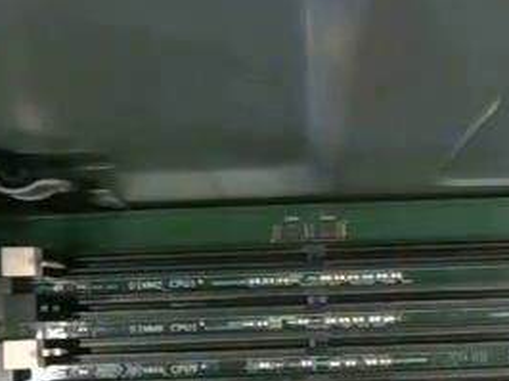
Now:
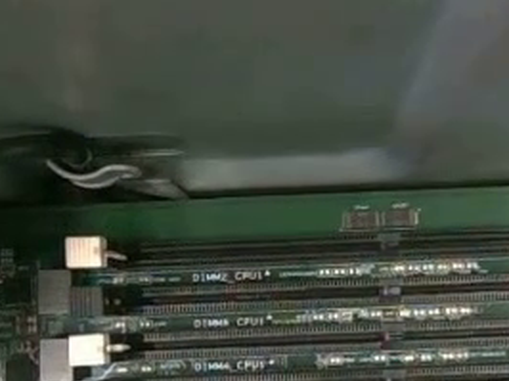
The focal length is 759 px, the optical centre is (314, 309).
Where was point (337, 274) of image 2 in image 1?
[266, 283]
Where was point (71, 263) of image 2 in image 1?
[7, 272]
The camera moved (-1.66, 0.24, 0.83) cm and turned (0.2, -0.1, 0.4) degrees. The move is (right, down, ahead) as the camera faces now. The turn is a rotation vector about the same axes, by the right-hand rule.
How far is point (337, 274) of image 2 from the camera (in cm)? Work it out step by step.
In image 1: (266, 283)
Lens distortion: small
Without the rotation = (266, 283) rotated by (-0.2, 0.1, -0.4) degrees = (267, 286)
Shift in x = 267 − 337 = -70 px
Pixels from centre = 267 − 314 = -47 px
Depth = (focal length × move right − pixels from centre × move ahead) / shift = (759 × (-1.66) − (-47) × 0.83) / (-70) = (-1259.94 − (-39.01)) / (-70) = -1220.93 / (-70) = 17.4 cm
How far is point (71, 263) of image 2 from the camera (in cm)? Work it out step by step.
In image 1: (7, 272)
Lens distortion: small
Without the rotation = (7, 272) rotated by (-0.2, 0.1, -0.4) degrees = (8, 277)
Shift in x = 8 − 71 = -63 px
Pixels from centre = 8 − 314 = -306 px
Depth = (focal length × move right − pixels from centre × move ahead) / shift = (759 × (-1.66) − (-306) × 0.83) / (-63) = (-1259.94 − (-253.98)) / (-63) = -1005.96 / (-63) = 16.0 cm
